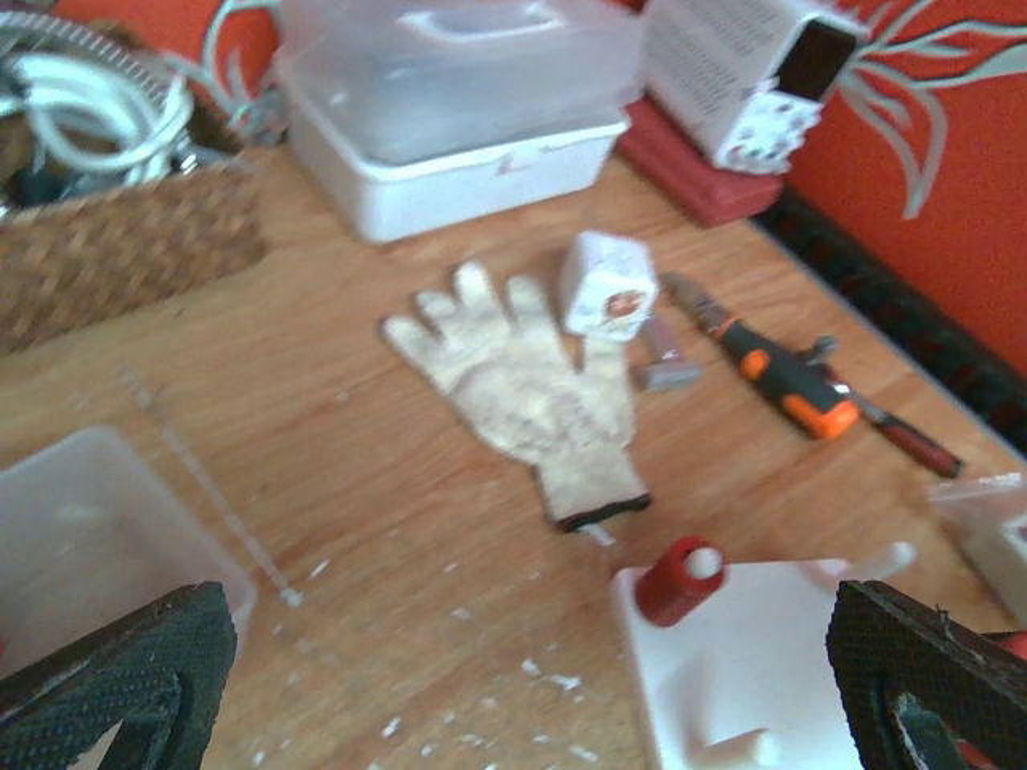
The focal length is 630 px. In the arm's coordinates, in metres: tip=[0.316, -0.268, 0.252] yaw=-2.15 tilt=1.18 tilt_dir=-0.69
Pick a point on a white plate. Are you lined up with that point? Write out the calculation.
White plate: pixel (769, 674)
Spot straight below the gripper: below the picture
Gap right in the picture ≈ 0.191 m
Gap up in the picture ≈ 0.068 m
Picture right, in the arm's axes = (cos(yaw), sin(yaw)) = (cos(-2.15), sin(-2.15)) = (-0.547, -0.837)
Picture up, in the arm's axes = (-sin(yaw), cos(yaw)) = (0.837, -0.547)
Move = gap right × picture right + gap up × picture up = 0.191 × (-0.547, -0.837) + 0.068 × (0.837, -0.547) = (-0.048, -0.197) m
New position = tip + move = (0.316, -0.268) + (-0.048, -0.197) = (0.268, -0.465) m
Distance to move = √((-0.048)² + (-0.197)²) = 0.203 m
Lined up (within 0.02 m)? 0.203 ≥ 0.02, so no
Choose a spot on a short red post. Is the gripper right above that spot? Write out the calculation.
Short red post: pixel (679, 581)
Spot straight below the gripper: below the picture
Gap right in the picture ≈ 0.118 m
Gap up in the picture ≈ 0.092 m
Picture right, in the arm's axes = (cos(yaw), sin(yaw)) = (cos(-2.15), sin(-2.15)) = (-0.547, -0.837)
Picture up, in the arm's axes = (-sin(yaw), cos(yaw)) = (0.837, -0.547)
Move = gap right × picture right + gap up × picture up = 0.118 × (-0.547, -0.837) + 0.092 × (0.837, -0.547) = (0.012, -0.149) m
New position = tip + move = (0.316, -0.268) + (0.012, -0.149) = (0.328, -0.417) m
Distance to move = √(0.012² + (-0.149)²) = 0.149 m
Lined up (within 0.02 m)? 0.149 ≥ 0.02, so no
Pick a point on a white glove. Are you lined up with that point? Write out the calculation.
White glove: pixel (522, 385)
Spot straight below the gripper: below the picture
Gap right in the picture ≈ 0.052 m
Gap up in the picture ≈ 0.244 m
Picture right, in the arm's axes = (cos(yaw), sin(yaw)) = (cos(-2.15), sin(-2.15)) = (-0.547, -0.837)
Picture up, in the arm's axes = (-sin(yaw), cos(yaw)) = (0.837, -0.547)
Move = gap right × picture right + gap up × picture up = 0.052 × (-0.547, -0.837) + 0.244 × (0.837, -0.547) = (0.176, -0.177) m
New position = tip + move = (0.316, -0.268) + (0.176, -0.177) = (0.492, -0.445) m
Distance to move = √(0.176² + (-0.177)²) = 0.250 m
Lined up (within 0.02 m)? 0.250 ≥ 0.02, so no
